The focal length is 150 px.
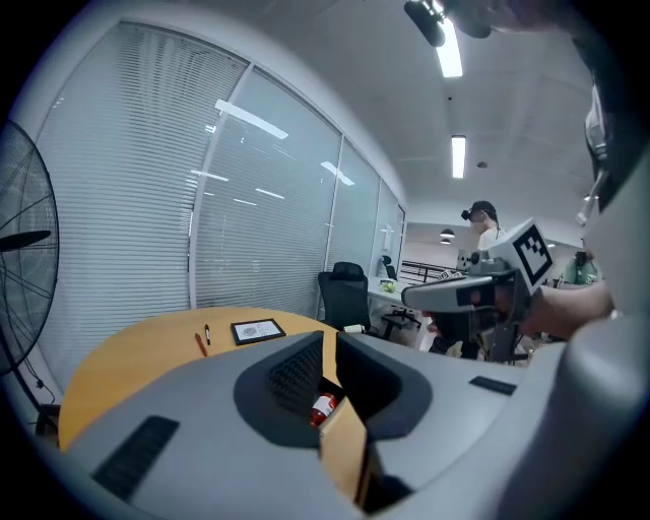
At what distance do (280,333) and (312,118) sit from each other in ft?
5.28

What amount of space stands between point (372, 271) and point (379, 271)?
1.109 ft

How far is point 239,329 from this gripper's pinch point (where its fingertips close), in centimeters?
62.2

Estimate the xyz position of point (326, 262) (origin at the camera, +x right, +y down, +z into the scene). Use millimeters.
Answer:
(-3, 29, 1489)

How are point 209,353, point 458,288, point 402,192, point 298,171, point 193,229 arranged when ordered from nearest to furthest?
point 458,288
point 209,353
point 193,229
point 298,171
point 402,192

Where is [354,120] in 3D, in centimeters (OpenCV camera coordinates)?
(34.5, -171.2, 148.0)

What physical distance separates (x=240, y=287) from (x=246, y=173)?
28.14 inches

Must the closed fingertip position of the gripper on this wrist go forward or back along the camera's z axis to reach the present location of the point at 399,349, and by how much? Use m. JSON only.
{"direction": "back", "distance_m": 0.041}

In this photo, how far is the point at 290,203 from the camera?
3.559 feet

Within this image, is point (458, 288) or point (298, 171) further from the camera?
point (298, 171)

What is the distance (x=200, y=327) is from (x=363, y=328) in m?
1.17

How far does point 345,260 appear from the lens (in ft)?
5.75

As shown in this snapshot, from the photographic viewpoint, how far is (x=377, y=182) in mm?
2106

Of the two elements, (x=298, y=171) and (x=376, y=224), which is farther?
(x=376, y=224)

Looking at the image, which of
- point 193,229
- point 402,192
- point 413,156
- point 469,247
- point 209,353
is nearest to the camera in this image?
point 209,353

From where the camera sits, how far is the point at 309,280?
1360 mm

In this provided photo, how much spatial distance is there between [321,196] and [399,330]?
89.11 inches

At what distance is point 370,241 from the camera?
2.18 m

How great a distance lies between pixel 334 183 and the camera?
4.620 ft

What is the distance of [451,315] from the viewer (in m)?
0.15

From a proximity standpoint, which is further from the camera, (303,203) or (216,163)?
(303,203)

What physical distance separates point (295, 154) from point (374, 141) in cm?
159.7

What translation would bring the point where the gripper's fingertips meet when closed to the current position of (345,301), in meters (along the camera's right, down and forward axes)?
(0.164, 0.322, 1.238)

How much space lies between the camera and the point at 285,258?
113.7 cm

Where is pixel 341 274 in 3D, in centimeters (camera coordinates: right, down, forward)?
(13.6, 13.8, 138.0)

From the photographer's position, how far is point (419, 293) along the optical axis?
0.525 ft

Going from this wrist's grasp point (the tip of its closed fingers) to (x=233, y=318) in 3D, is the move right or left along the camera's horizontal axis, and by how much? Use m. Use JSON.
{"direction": "left", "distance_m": 0.454}
